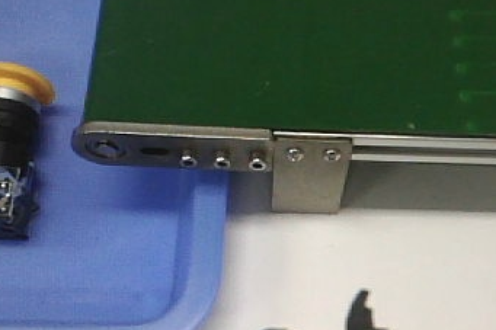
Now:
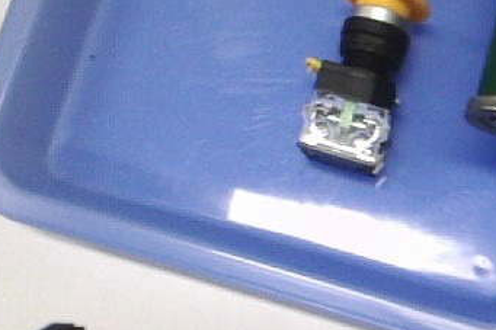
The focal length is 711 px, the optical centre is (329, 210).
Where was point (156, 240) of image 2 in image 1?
out of view
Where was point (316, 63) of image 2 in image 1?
out of view
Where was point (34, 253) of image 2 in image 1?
out of view
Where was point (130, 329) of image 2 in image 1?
out of view
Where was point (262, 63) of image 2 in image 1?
out of view
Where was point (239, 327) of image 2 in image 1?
out of view
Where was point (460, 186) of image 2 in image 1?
[108, 231]
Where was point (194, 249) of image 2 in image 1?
out of view
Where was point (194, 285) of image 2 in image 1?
out of view
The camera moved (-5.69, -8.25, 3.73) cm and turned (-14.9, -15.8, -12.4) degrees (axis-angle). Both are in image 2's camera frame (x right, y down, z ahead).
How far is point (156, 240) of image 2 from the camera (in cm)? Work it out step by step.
In image 1: out of view, so can't triangulate
Depth: about 29.6 cm
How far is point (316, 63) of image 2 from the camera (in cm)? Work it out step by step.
In image 1: out of view, so can't triangulate
Depth: about 29.8 cm
